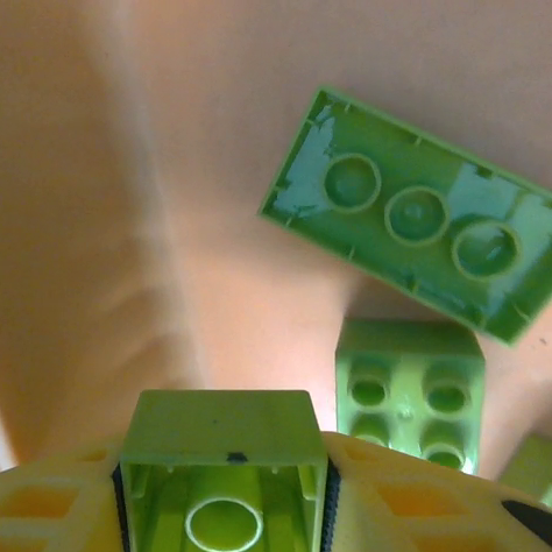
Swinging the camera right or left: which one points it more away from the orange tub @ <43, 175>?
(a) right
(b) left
(a) right

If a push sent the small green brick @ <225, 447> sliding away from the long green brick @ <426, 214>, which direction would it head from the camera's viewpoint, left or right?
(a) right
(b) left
(b) left

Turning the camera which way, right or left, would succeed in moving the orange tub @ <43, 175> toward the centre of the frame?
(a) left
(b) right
(a) left

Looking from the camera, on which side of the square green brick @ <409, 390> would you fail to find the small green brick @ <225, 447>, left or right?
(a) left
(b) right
(b) right

